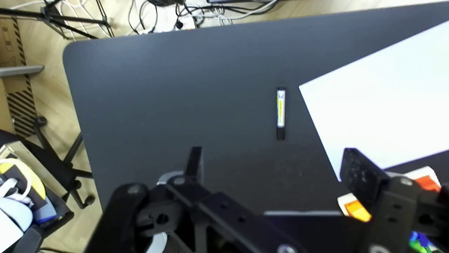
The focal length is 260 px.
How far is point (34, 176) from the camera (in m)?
1.134
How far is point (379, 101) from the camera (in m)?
0.556
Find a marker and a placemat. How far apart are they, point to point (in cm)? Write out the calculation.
Marker: at (280, 112), depth ≈ 58.9 cm
Placemat: at (382, 98), depth ≈ 55.3 cm
Difference across the image ≈ 21.2 cm
Depth difference = 58.9 − 55.3 = 3.6 cm
Total distance = √(difference across the image² + depth difference²) = √(21.2² + 3.6²) = 21.5 cm
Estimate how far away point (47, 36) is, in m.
1.618
